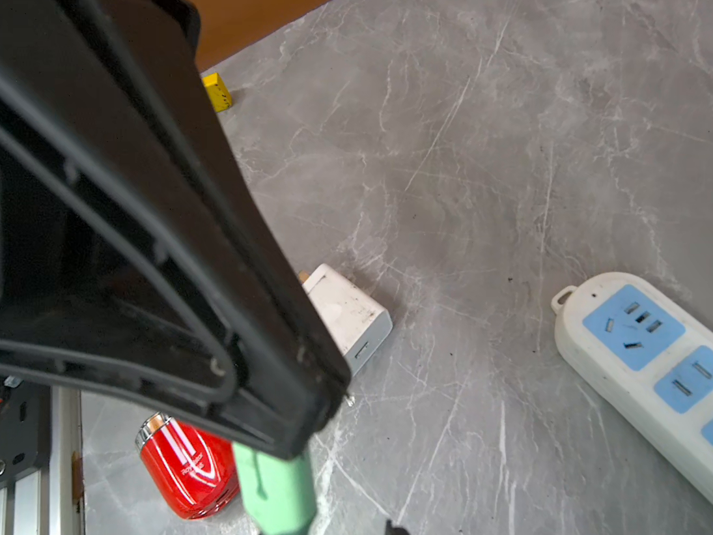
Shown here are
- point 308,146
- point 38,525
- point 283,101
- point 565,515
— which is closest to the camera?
point 565,515

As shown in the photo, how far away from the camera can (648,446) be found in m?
0.227

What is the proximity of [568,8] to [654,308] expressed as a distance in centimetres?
27.9

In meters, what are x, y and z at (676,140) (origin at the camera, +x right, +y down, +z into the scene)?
(0.212, -0.077, 0.312)

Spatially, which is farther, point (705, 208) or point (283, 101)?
point (283, 101)

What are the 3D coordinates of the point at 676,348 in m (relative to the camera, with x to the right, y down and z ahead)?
(0.155, 0.038, 0.221)

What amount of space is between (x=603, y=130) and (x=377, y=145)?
16.5 centimetres

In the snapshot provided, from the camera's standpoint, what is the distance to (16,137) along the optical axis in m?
0.058

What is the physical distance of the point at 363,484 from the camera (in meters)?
0.248

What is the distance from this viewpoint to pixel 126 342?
0.252 ft

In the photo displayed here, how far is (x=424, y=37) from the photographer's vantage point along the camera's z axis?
16.87 inches

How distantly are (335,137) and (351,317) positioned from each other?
185 mm

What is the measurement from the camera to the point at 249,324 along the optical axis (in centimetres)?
6.1

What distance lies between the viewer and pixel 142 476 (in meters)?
0.281

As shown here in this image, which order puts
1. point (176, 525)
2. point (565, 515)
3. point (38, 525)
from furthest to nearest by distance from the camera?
point (38, 525) → point (176, 525) → point (565, 515)

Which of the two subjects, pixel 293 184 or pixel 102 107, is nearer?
pixel 102 107

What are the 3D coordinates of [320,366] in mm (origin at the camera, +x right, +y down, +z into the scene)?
(-6, 14, 66)

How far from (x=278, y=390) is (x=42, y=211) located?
5.4cm

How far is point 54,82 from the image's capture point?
5.9 centimetres

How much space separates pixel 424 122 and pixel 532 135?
0.085m

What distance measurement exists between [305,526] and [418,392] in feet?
0.656

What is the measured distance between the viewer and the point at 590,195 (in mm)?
306

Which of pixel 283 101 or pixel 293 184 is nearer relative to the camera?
pixel 293 184
